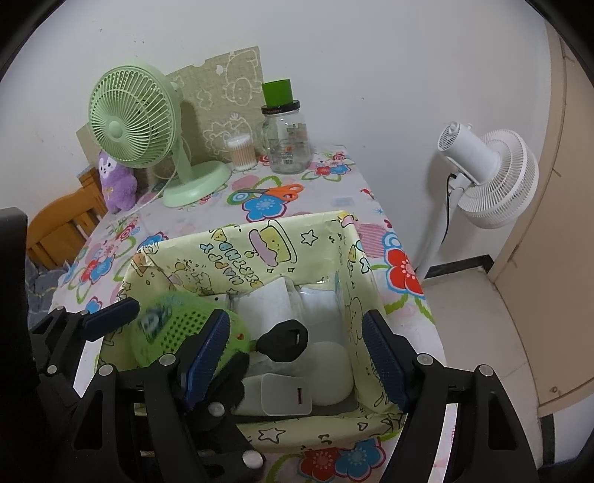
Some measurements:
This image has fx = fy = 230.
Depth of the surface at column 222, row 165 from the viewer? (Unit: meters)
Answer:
0.478 meters
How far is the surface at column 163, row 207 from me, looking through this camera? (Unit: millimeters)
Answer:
442 millimeters
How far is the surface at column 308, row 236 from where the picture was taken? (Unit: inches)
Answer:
7.2 inches
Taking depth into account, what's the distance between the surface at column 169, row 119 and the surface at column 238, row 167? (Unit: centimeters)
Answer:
21.8 centimeters
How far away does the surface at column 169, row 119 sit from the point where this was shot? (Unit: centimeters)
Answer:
27.6 centimeters
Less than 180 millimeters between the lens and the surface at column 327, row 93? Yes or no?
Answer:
No
